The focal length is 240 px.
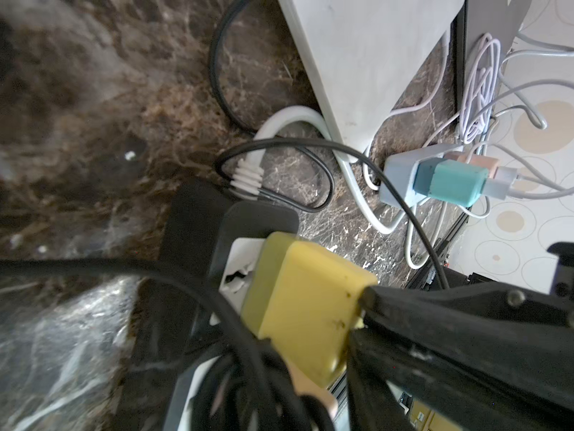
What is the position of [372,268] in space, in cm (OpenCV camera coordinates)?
(10.2, 5.9, 27.9)

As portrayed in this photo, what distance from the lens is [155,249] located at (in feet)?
0.356

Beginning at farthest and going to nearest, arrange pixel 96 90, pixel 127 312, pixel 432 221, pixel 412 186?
pixel 432 221 > pixel 412 186 > pixel 127 312 > pixel 96 90

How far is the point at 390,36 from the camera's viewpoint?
0.485 ft

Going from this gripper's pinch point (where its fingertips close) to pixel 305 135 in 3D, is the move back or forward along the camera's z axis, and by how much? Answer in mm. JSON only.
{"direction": "forward", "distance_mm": 52}

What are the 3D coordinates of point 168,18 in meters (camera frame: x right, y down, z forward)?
(-0.041, -0.065, 0.088)

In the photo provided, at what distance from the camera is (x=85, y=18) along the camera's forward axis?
0.076 meters

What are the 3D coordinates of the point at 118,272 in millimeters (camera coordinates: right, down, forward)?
(-62, 20, 94)

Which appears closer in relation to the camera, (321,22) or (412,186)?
(321,22)

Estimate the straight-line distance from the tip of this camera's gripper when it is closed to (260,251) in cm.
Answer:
4.1

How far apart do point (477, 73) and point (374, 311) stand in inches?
14.17

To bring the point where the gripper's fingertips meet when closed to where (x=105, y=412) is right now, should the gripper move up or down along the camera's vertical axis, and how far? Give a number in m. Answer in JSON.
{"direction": "down", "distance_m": 0.033}

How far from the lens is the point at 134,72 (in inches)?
3.41

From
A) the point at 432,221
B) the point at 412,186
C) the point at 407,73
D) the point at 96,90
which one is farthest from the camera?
the point at 432,221

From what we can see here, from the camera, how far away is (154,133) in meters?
0.096

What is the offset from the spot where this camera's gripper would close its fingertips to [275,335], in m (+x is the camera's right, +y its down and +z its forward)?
(-0.012, -0.006, 0.000)

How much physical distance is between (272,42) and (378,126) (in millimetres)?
91

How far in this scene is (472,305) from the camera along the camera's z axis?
0.281 ft

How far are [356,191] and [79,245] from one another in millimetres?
161

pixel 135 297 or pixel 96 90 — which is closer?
pixel 96 90

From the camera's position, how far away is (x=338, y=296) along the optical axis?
8.4cm

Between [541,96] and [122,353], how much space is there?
2.567ft

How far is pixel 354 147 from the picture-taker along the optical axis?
154 millimetres

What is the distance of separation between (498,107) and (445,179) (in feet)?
1.726

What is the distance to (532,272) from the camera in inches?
22.61

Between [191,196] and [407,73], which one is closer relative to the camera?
[191,196]

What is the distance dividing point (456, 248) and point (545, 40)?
1.561 ft
